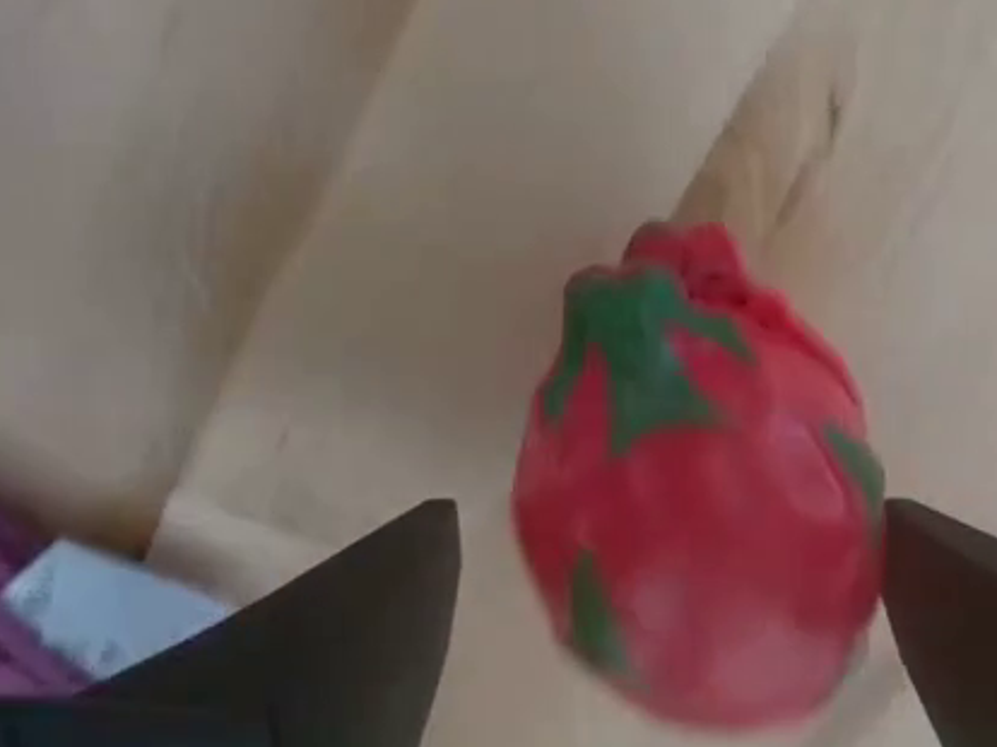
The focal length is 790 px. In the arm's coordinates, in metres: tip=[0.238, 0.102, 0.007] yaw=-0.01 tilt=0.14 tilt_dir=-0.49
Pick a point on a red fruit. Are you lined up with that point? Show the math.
Red fruit: pixel (699, 514)
Going straight down, the gripper lands at: (681, 523)
Offset right in the picture ≈ -0.003 m
Offset up in the picture ≈ 0.016 m
Picture right, in the arm's axes = (cos(yaw), sin(yaw)) = (cos(-0.01), sin(-0.01)) = (1.000, -0.010)
Picture up, in the arm's axes = (-sin(yaw), cos(yaw)) = (0.010, 1.000)
Move = offset right × picture right + offset up × picture up = -0.003 × (1.000, -0.010) + 0.016 × (0.010, 1.000) = (-0.003, 0.016) m
New position = tip + move = (0.238, 0.102) + (-0.003, 0.016) = (0.235, 0.118) m
Distance to move = √((-0.003)² + 0.016²) = 0.016 m
Lined up (within 0.02 m)? 0.016 < 0.02, so yes
